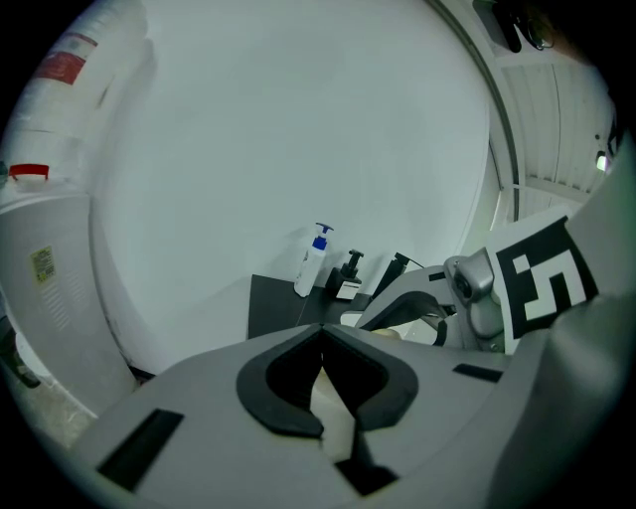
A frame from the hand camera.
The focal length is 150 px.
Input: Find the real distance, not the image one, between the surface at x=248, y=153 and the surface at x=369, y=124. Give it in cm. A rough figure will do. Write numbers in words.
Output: Thirty-one centimetres
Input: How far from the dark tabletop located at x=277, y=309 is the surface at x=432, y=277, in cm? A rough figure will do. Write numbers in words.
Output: Twenty-four centimetres
